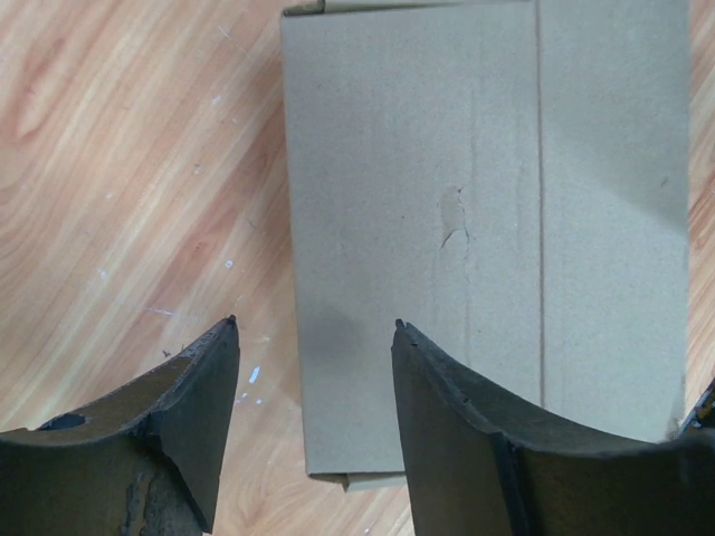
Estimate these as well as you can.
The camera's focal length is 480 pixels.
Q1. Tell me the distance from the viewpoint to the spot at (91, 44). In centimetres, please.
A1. 20.2 centimetres

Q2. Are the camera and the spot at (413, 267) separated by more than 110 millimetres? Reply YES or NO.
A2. YES

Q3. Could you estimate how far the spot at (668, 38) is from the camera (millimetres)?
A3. 171 millimetres

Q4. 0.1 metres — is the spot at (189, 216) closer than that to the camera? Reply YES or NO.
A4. NO

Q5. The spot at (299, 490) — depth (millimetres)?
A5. 235 millimetres

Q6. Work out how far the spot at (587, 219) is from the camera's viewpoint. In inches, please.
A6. 6.9 inches

